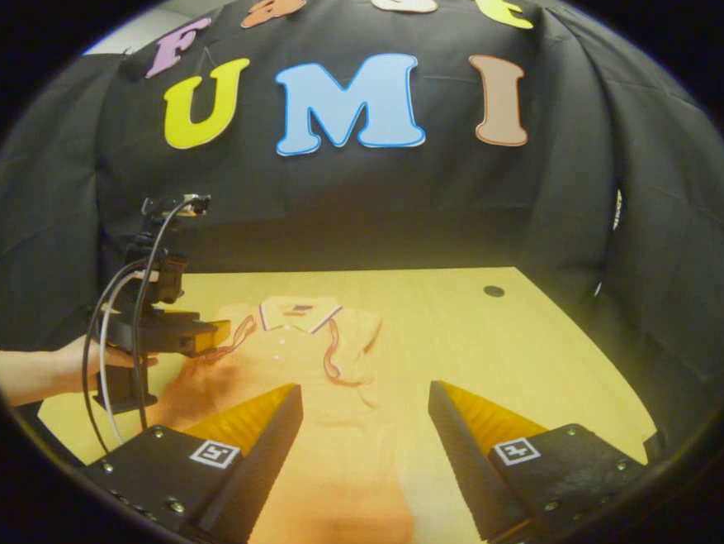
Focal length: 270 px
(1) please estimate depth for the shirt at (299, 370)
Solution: around 38.5 centimeters
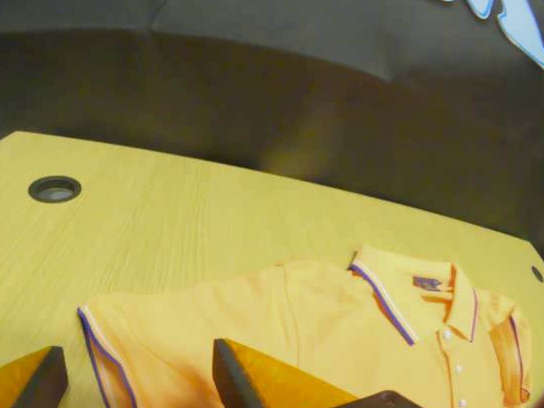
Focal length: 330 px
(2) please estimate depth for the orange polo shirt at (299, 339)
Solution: around 19.2 centimeters
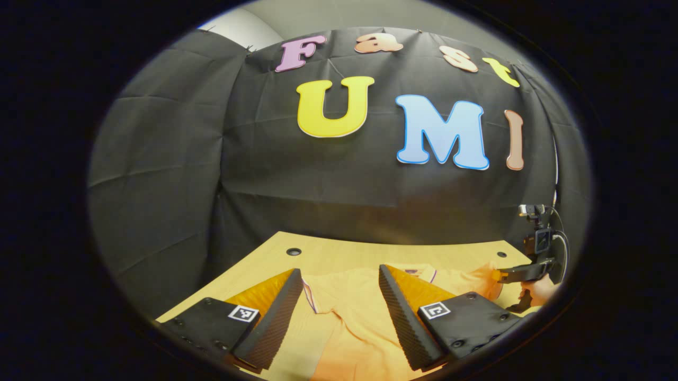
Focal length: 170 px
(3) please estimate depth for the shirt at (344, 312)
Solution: around 19.4 centimeters
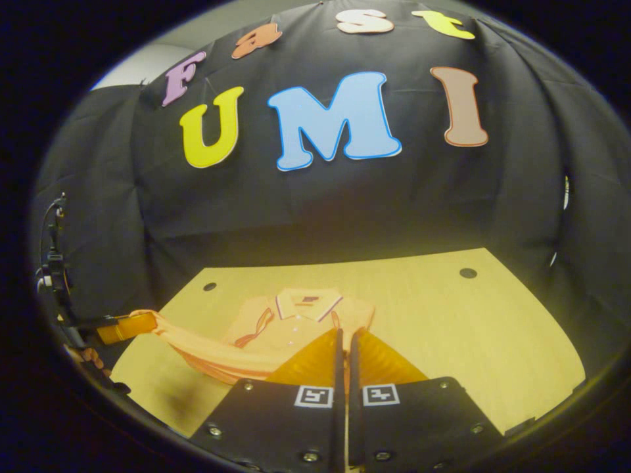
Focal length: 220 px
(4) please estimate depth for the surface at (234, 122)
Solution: around 52.1 centimeters
